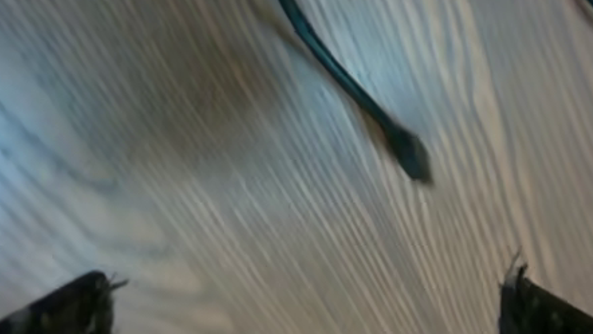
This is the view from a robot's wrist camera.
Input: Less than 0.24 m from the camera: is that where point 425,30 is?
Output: yes
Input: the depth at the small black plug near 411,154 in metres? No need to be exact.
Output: about 0.20 m
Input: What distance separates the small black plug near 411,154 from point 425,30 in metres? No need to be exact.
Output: about 0.06 m
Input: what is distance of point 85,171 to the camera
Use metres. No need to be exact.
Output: about 0.17 m
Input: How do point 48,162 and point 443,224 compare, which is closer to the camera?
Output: point 48,162
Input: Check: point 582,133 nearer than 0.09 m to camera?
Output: no
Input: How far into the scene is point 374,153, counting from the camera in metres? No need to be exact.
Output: about 0.20 m
